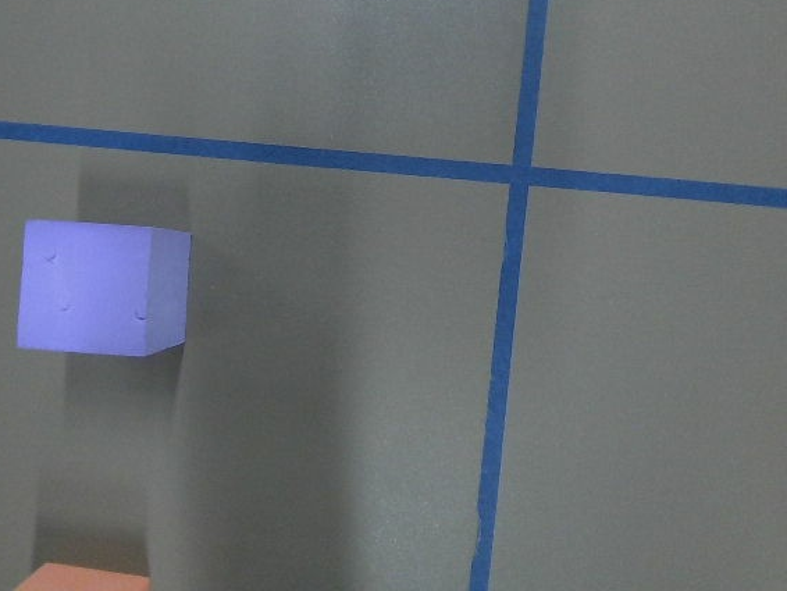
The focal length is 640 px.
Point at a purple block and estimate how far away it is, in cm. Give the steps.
Position in the image: (102, 285)
Endpoints: (20, 283), (187, 294)
Size in the image = √((187 - 20)² + (294 - 283)²) = 167 px
True size ≈ 8.2 cm
Depth = focal length × true size / size in the image = 640 × 8.2 / 167 = 31.4 cm
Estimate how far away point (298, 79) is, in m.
0.353
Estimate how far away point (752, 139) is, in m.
0.337
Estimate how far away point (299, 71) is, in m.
0.353
